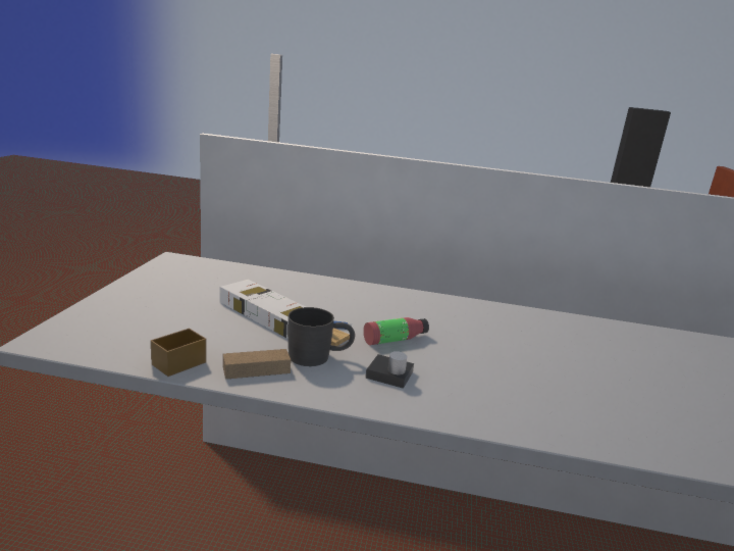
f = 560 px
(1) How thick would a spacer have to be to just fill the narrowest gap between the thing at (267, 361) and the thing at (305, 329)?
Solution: 0.8 centimetres
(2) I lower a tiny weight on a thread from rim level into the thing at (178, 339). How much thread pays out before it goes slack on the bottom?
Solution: 4.5 centimetres
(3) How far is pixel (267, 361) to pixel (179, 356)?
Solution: 14.5 centimetres
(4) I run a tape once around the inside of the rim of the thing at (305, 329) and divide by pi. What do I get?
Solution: 7.9 centimetres
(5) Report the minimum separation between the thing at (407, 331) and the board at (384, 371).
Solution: 5.2 centimetres
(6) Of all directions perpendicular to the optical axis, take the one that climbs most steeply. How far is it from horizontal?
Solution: 70°
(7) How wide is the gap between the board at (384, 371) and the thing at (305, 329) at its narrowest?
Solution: 4.9 centimetres
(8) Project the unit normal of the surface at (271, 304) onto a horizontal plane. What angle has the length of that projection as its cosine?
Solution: 90°
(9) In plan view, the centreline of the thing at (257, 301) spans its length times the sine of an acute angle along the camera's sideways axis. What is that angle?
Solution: 51°
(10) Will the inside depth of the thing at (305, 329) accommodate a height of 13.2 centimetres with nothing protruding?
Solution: no
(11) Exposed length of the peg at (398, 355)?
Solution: 2.9 centimetres
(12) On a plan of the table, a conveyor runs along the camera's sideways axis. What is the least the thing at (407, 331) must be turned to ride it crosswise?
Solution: 61°
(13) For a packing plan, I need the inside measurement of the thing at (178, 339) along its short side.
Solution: 4.9 centimetres
